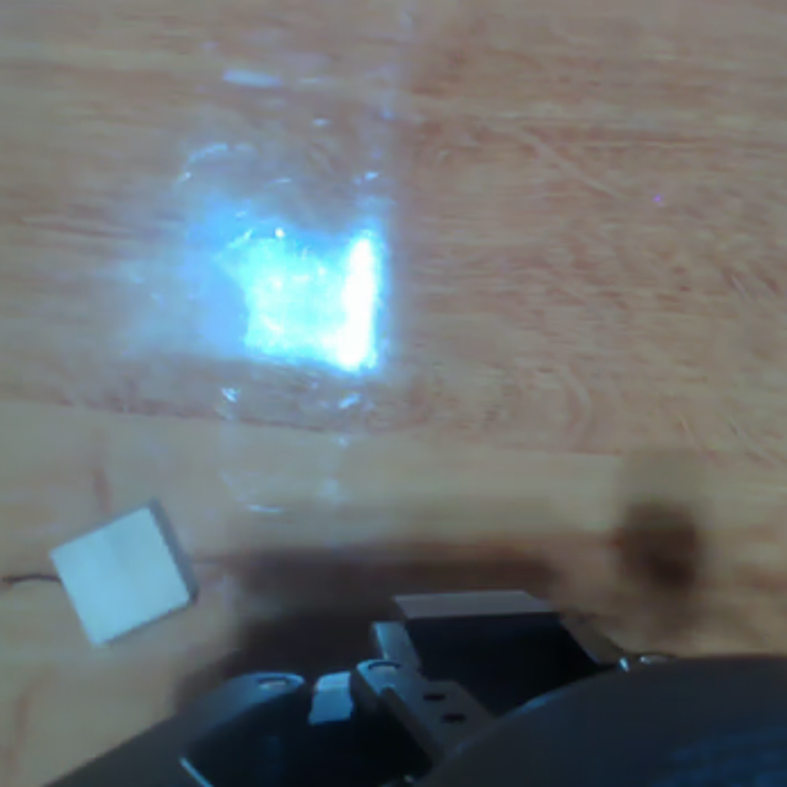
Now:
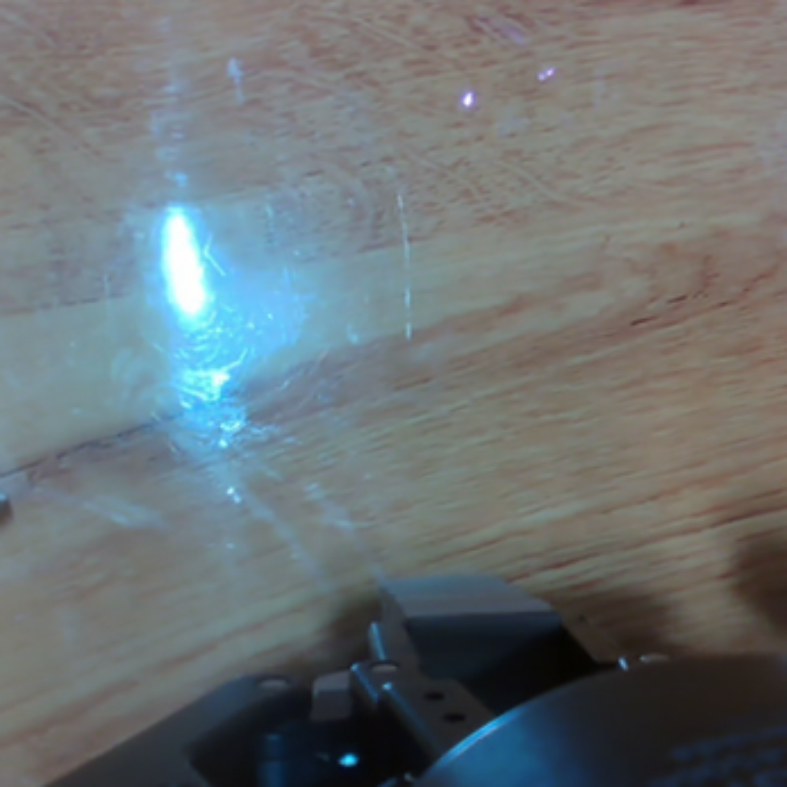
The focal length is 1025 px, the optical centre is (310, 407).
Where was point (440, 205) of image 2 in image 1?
[649, 429]
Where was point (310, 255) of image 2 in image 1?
[522, 442]
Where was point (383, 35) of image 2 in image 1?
[642, 262]
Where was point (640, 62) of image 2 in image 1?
out of view
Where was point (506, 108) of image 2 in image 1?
[732, 358]
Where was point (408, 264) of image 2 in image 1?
[606, 474]
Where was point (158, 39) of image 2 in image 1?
[441, 212]
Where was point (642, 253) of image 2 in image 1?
out of view
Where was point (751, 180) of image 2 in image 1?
out of view
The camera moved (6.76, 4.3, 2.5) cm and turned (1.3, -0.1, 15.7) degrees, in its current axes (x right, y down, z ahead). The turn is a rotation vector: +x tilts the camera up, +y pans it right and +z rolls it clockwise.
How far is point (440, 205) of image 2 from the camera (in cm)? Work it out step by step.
Same point in image 1: (649, 429)
Lens distortion: small
With the camera's turn undone = (649, 429) rotated by (-1.3, 0.1, -15.7) degrees = (647, 359)
Parallax in x = 647 - 440 = 207 px
Pixels from centre = 647 - 310 = 337 px
Depth = (focal length * move right - pixels from centre * move ahead) / parallax = (1025 * 6.76 - 337 * 2.5) / 207 = (6929 - 842.5) / 207 = 6086.5 / 207 = 29.4 cm
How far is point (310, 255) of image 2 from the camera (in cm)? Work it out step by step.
Same point in image 1: (522, 442)
Lens distortion: small
With the camera's turn undone = (522, 442) rotated by (-1.3, 0.1, -15.7) degrees = (529, 406)
Parallax in x = 529 - 310 = 219 px
Pixels from centre = 529 - 310 = 219 px
Depth = (focal length * move right - pixels from centre * move ahead) / parallax = (1025 * 6.76 - 219 * 2.5) / 219 = (6929 - 547.5) / 219 = 6381.5 / 219 = 29.1 cm
